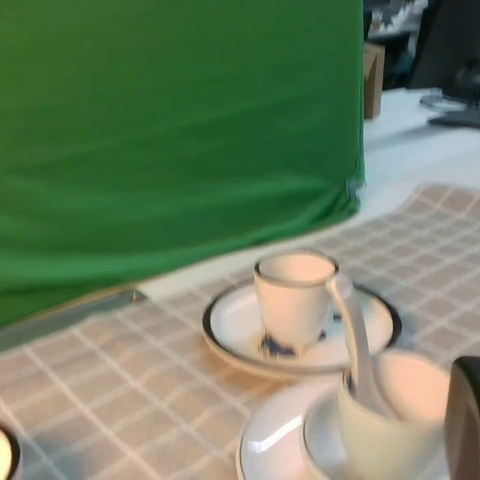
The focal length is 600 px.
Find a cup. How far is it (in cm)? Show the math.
Pixel: (292, 275)
Edges: (292, 251), (309, 347)
Span in pixels = sqrt((309 - 292)^2 + (347 - 251)^2) = 97 px
True span: about 9.3 cm
Distance from the camera = focal length * true span / span in pixels = 600 * 9.3 / 97 = 57.5 cm
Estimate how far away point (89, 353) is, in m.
0.57
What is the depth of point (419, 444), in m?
0.35
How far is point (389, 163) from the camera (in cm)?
121.7
